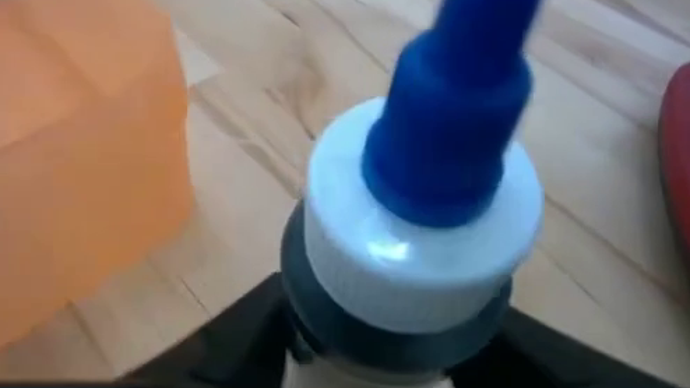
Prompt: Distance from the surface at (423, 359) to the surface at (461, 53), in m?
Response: about 0.046 metres

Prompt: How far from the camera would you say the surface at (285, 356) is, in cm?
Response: about 9.4 centimetres

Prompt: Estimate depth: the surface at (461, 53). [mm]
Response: about 49 millimetres

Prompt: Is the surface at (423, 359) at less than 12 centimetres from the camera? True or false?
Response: true

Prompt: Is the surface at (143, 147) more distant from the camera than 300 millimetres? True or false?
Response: false

